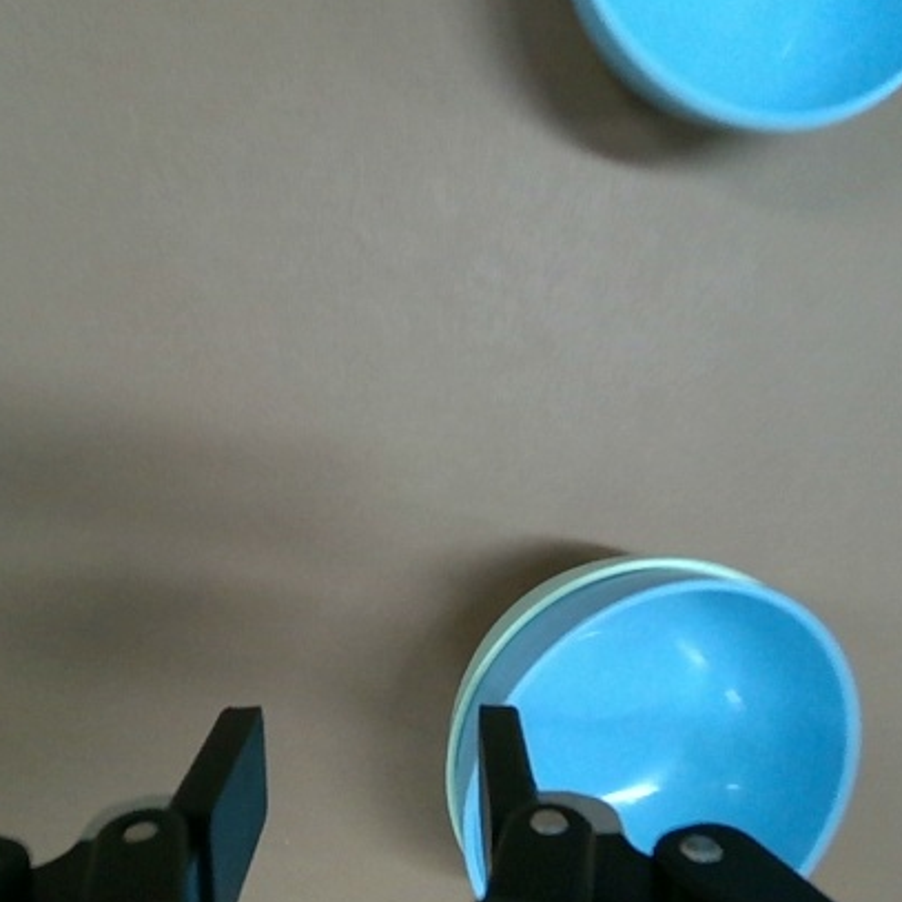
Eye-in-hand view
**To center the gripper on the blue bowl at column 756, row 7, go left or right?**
right

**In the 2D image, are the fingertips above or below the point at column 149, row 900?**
Above.

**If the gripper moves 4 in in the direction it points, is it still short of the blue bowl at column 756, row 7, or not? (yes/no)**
Yes.

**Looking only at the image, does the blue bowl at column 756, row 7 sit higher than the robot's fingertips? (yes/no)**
Yes.

